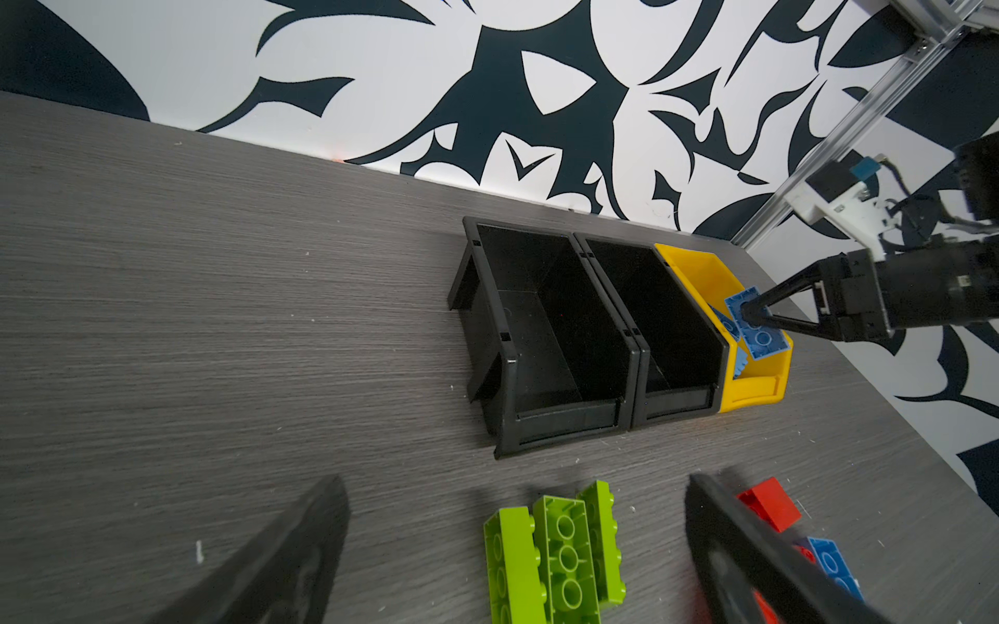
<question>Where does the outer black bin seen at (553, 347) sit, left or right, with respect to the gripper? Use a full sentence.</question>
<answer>To center on the outer black bin seen at (553, 347), the arm must translate right.</answer>
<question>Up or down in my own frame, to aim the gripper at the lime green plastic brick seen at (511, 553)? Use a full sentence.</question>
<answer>For pointing at the lime green plastic brick seen at (511, 553), the required vertical shift in the tool frame is down.</answer>
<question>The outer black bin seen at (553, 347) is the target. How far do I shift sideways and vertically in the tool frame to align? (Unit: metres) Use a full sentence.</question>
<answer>To center the outer black bin seen at (553, 347) on the tool axis, the gripper moves 0.046 metres to the right and 0.114 metres down.</answer>
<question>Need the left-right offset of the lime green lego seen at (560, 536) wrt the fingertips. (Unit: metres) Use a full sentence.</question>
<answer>Centering the tool tip on the lime green lego seen at (560, 536) calls for a sideways translation of 0.032 metres to the right.</answer>
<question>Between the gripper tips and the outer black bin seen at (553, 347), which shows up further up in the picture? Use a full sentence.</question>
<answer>In the picture, the outer black bin seen at (553, 347) appears further up.</answer>
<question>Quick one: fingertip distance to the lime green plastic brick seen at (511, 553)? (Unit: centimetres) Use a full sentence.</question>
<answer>From the fingertips, the distance to the lime green plastic brick seen at (511, 553) comes to 13.0 centimetres.</answer>
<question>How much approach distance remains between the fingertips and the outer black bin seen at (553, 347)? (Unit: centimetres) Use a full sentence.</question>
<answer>Projected onto the approach axis, the distance from the fingertips to the outer black bin seen at (553, 347) comes to 23.6 centimetres.</answer>
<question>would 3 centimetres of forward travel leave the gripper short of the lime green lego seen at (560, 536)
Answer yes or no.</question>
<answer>Yes.</answer>
